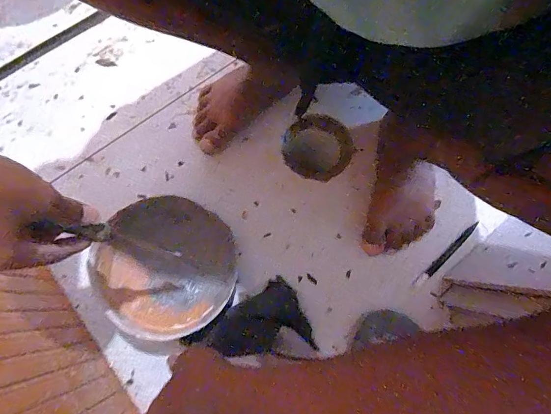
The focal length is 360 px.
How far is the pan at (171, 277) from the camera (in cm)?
51.6
